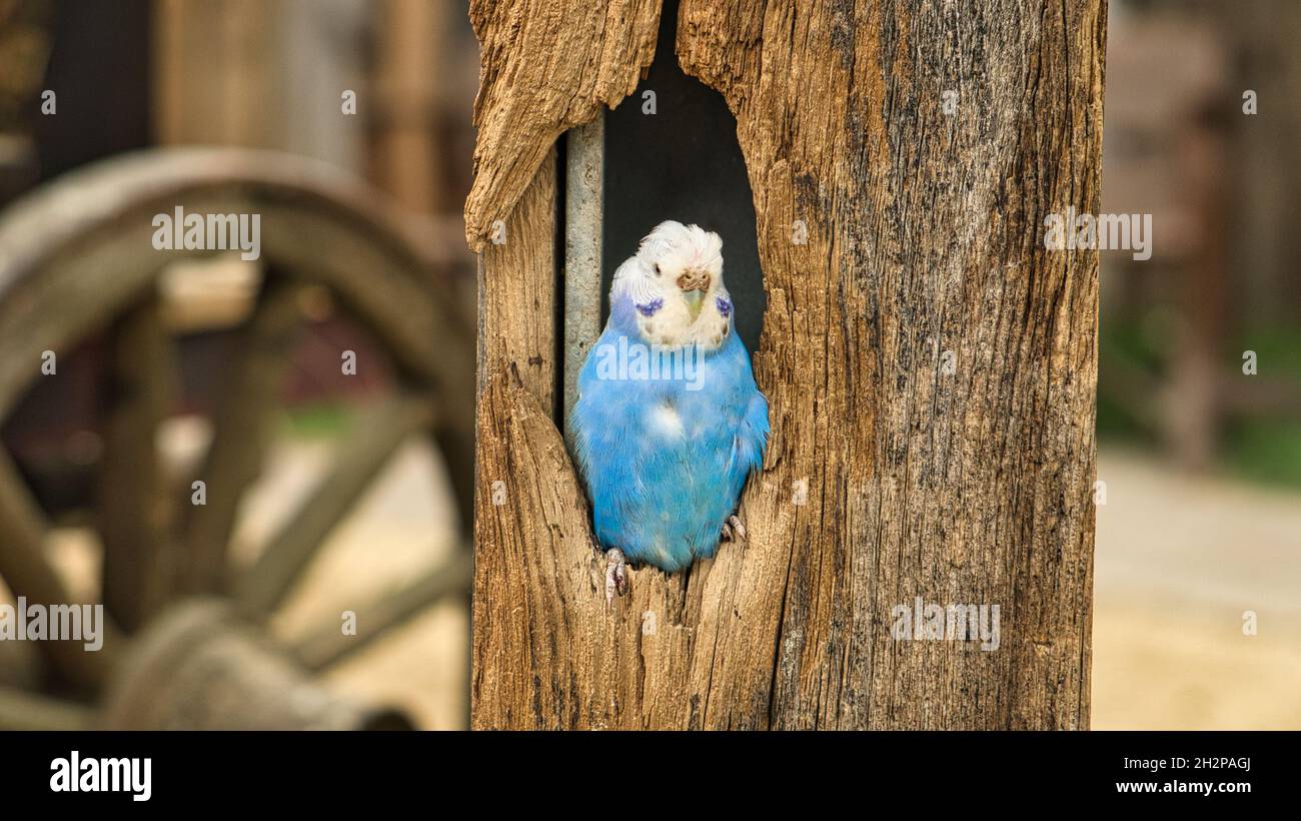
1. How wide is the wheel spoke near (137, 468) where the fingers would close on it (centimeters)? Answer in JSON.
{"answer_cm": 6}
2. How far from the camera would you say the wheel spoke near (137, 468) is (centimeters)? Answer in JSON.
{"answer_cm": 205}
